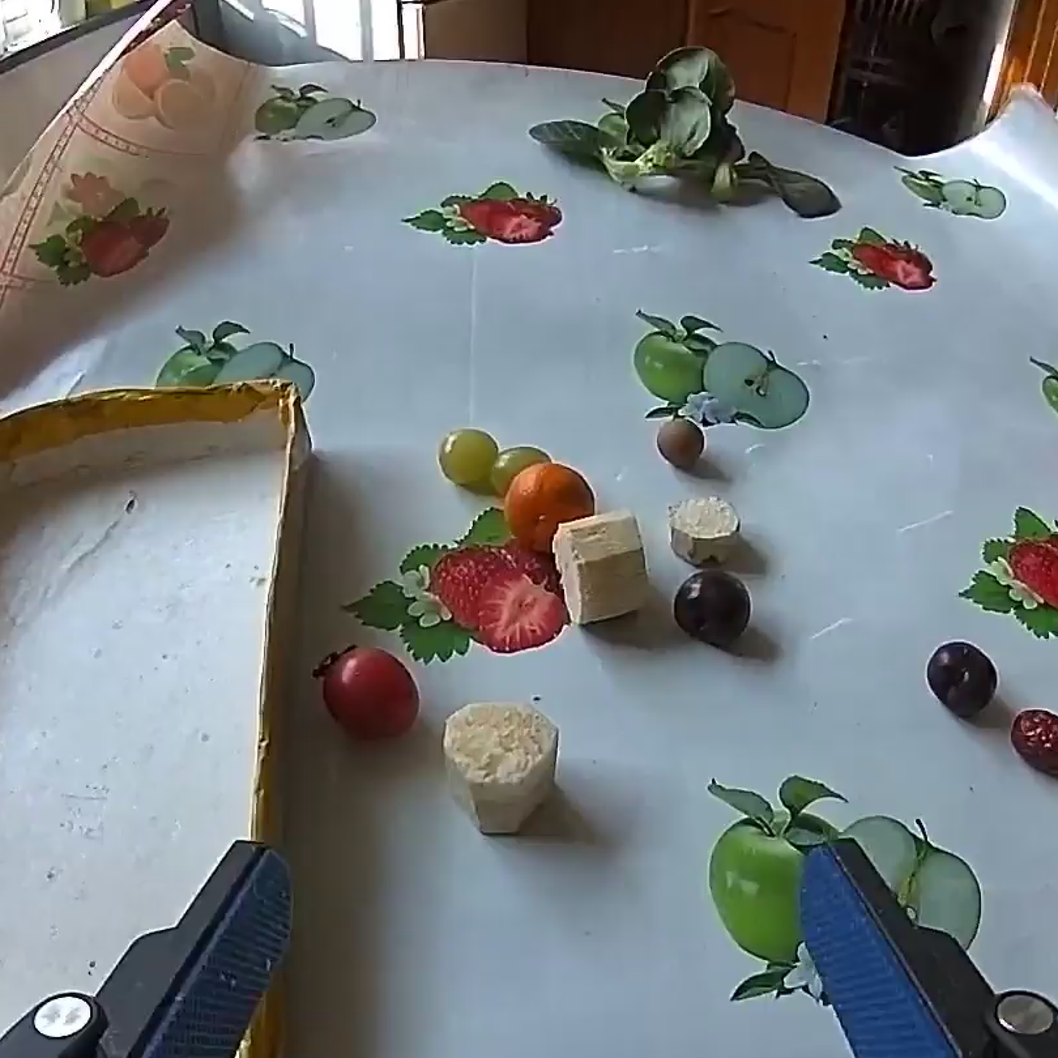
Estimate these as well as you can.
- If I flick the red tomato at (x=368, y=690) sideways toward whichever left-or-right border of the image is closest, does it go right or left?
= left
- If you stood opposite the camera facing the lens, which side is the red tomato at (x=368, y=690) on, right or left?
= right
